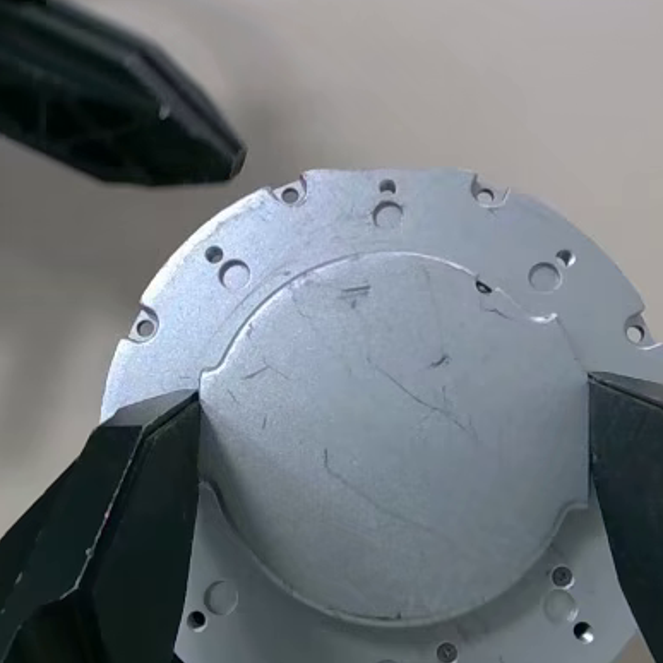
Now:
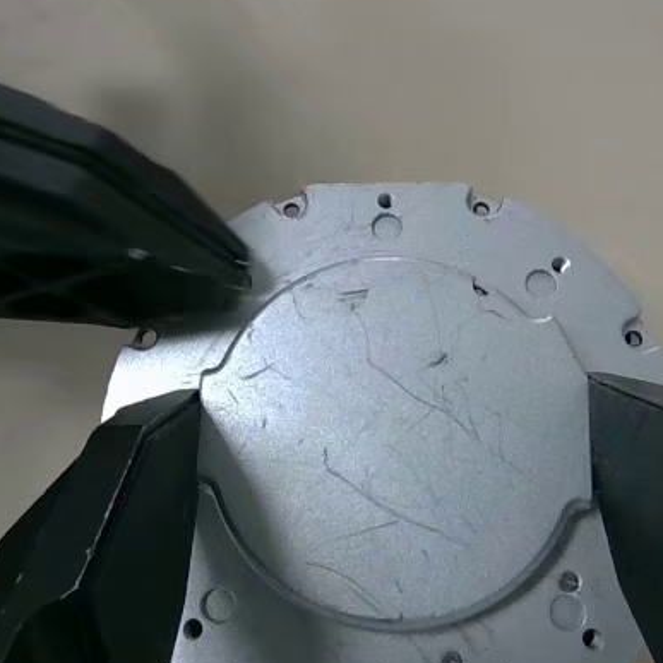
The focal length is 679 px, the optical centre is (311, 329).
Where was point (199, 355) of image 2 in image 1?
moved
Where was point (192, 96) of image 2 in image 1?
[266, 171]
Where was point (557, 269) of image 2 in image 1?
moved
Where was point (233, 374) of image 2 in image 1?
moved
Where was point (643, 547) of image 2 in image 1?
on the gripper
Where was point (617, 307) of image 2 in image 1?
moved
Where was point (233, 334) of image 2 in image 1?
moved
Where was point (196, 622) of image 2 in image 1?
moved
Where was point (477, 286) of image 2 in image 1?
moved
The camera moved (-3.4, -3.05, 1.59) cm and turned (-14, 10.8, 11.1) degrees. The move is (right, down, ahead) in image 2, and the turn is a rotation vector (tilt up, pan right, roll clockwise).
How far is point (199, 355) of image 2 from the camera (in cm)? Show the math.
In image 1: it moved, so can't triangulate
Estimated depth ≈ 10.1 cm
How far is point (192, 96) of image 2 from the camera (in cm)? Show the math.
In image 1: (266, 171)
Lens distortion: small
Corrected for the turn = (266, 171) rotated by (14, -10.8, -11.1) degrees = (72, -1)
Shift in x = 72 - 192 = -120 px
Pixels from centre = 72 - 311 = -239 px
Depth = (focal length · move right - pixels from centre · move ahead) / shift = (679 · (-3.4) - (-239) · 1.59) / (-120) = (-2308.6 - (-380.01)) / (-120) = -1928.59 / (-120) = 16.1 cm
